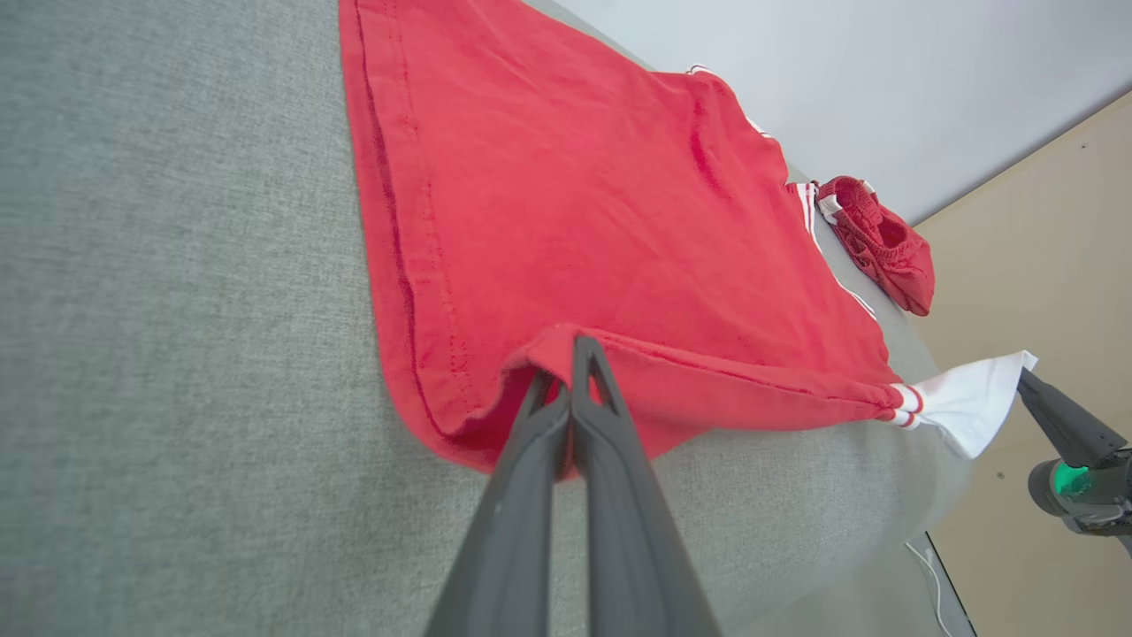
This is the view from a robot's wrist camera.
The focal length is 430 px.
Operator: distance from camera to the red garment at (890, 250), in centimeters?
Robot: approx. 44.4 centimeters
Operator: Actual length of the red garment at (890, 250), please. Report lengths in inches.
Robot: approx. 7.2 inches
